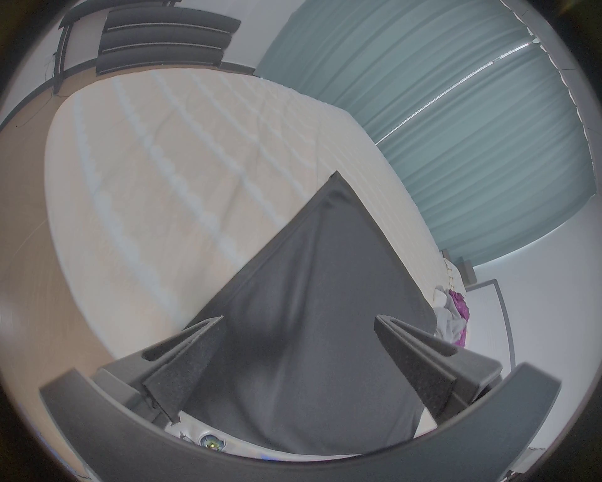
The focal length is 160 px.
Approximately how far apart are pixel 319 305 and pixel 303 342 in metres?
0.049

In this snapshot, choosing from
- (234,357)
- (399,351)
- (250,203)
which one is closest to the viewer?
(399,351)

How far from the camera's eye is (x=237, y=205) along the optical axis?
0.589 feet

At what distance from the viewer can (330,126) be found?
524 millimetres

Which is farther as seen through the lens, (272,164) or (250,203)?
(272,164)

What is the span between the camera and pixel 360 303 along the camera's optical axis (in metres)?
0.241

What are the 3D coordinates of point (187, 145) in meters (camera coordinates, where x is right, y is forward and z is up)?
(-0.144, 0.163, 0.122)

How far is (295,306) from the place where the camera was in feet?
0.574

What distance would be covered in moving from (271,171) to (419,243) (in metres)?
0.772

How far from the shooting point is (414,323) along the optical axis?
1.084 feet

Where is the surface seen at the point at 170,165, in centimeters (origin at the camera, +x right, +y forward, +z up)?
(-14.5, 14.2, 8.4)

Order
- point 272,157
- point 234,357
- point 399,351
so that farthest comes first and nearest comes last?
point 272,157, point 234,357, point 399,351

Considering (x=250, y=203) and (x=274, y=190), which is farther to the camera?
(x=274, y=190)

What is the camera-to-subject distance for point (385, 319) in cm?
8.3

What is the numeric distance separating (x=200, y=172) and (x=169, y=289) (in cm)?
13.2

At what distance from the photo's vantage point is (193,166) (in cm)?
16.0

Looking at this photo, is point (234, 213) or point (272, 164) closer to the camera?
point (234, 213)

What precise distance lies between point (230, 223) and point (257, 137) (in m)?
0.180

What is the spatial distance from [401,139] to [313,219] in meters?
1.476

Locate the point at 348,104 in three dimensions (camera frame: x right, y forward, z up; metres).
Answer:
(0.435, 1.172, 1.243)

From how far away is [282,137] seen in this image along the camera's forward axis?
29.5 cm

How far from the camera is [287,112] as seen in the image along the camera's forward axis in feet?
1.183

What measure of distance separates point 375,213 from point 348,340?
1.109 feet
